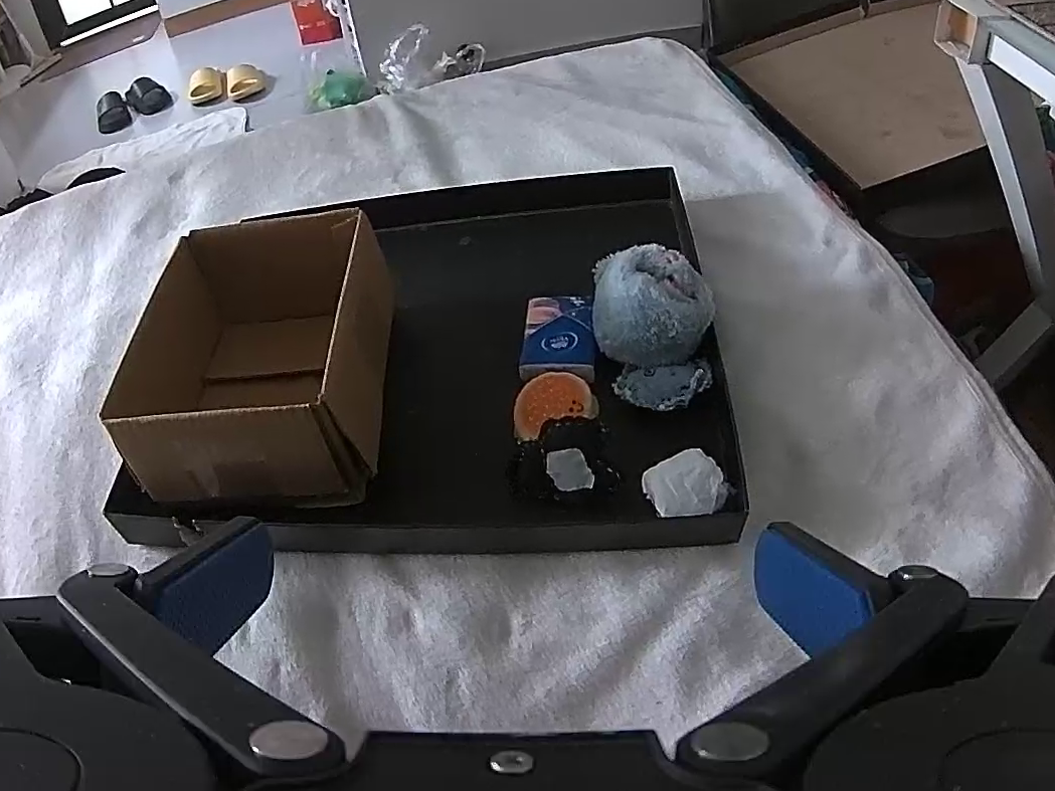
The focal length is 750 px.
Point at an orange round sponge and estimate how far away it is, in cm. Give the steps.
Position in the image: (554, 406)
Edges: (513, 417), (591, 387)
Span in the image = √((591 - 513)² + (417 - 387)²) = 84 px
True span ≈ 5.0 cm
Depth = focal length × true span / span in the image = 750 × 5.0 / 84 = 44.6 cm
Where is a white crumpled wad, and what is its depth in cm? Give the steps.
Position in the image: (682, 485)
Edges: (671, 457), (699, 515)
Span in the image = √((699 - 671)² + (515 - 457)²) = 64 px
True span ≈ 3.6 cm
Depth = focal length × true span / span in the image = 750 × 3.6 / 64 = 42.2 cm
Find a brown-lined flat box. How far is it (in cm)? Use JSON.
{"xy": [875, 105], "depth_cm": 69.9}
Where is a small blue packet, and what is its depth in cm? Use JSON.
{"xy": [559, 336], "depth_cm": 49.7}
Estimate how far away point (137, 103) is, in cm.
197.8
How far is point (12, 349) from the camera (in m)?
0.618
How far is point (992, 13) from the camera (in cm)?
37.9
